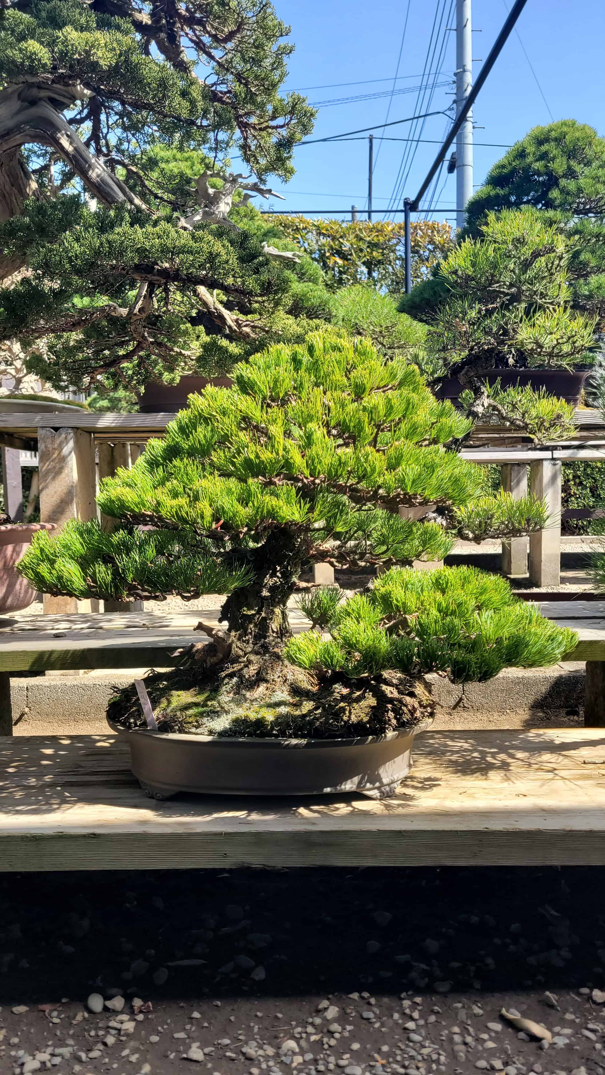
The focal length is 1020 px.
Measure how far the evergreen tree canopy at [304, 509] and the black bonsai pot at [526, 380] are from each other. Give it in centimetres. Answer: approx. 147.8 centimetres
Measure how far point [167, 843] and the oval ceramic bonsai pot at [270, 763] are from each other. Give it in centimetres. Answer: approx. 18.4 centimetres
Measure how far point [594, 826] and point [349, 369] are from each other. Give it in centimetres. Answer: approx. 75.4 centimetres
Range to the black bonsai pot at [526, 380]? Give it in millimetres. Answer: approx. 2692 millimetres
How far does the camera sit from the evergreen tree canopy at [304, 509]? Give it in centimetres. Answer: approx. 139.3 centimetres
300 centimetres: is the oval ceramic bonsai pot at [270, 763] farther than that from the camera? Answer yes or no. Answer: no
